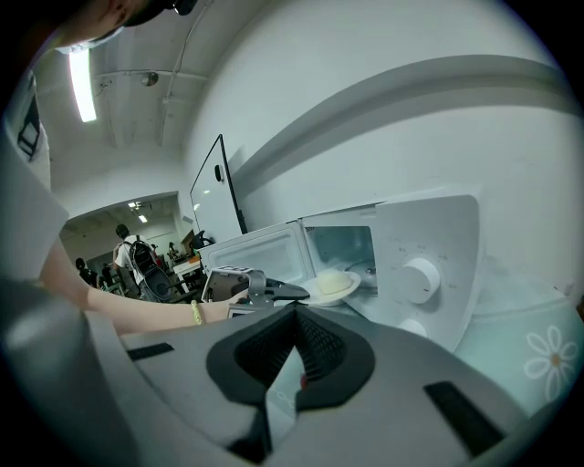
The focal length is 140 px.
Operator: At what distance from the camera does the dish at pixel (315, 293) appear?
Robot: Depth: 11.5 inches.
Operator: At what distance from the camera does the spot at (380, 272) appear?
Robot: Depth: 7.5 inches.
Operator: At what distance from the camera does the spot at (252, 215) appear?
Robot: Depth: 48.8 inches.
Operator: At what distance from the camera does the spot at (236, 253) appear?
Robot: Depth: 17.0 inches.
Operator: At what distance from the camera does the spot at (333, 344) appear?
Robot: Depth: 2.4 inches.
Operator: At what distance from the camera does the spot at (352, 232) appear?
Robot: Depth: 21.5 inches.
